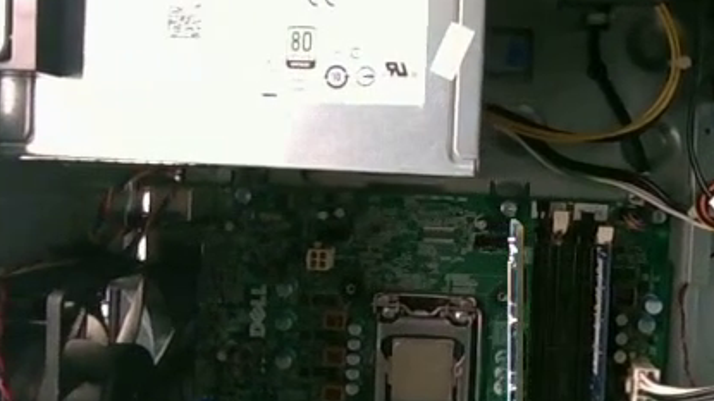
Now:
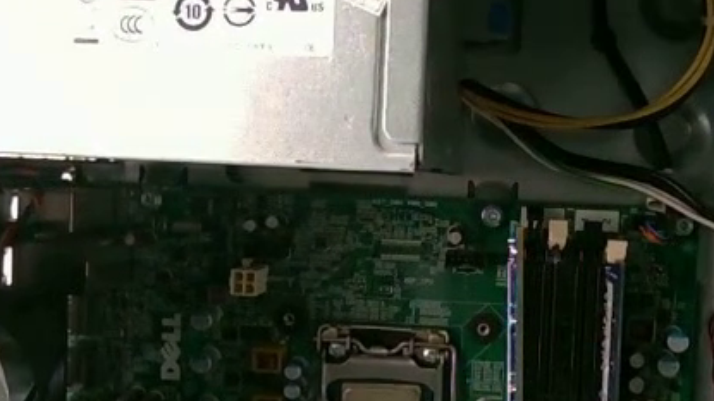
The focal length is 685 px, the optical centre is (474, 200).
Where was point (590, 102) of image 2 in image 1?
[586, 119]
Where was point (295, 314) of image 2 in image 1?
[355, 284]
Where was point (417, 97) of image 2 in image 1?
[475, 130]
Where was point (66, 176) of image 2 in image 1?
[177, 177]
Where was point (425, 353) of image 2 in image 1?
[457, 315]
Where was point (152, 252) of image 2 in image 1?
[244, 236]
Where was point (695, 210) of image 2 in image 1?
[667, 204]
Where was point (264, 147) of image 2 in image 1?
[379, 161]
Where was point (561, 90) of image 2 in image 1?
[563, 110]
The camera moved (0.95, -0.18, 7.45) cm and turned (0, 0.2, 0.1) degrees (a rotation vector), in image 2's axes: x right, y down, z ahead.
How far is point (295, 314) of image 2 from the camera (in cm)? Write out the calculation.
Same point in image 1: (355, 284)
Lens distortion: small
With the camera's turn undone = (355, 284) rotated by (0, -0.2, -0.1) degrees = (353, 284)
Parallax in x = 353 - 295 = 58 px
Pixels from centre = 353 - 474 = -121 px
Depth = (focal length · move right - pixels from centre · move ahead) / parallax = (685 · 0.95 - (-121) · 7.45) / 58 = (650.75 - (-901.45)) / 58 = 1552.2 / 58 = 26.8 cm
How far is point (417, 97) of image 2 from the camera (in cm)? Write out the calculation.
Same point in image 1: (475, 130)
Lens distortion: small
With the camera's turn undone = (475, 130) rotated by (0, -0.2, -0.1) degrees = (472, 130)
Parallax in x = 472 - 417 = 55 px
Pixels from centre = 472 - 474 = -2 px
Depth = (focal length · move right - pixels from centre · move ahead) / parallax = (685 · 0.95 - (-2) · 7.45) / 55 = (650.75 - (-14.9)) / 55 = 665.65 / 55 = 12.1 cm
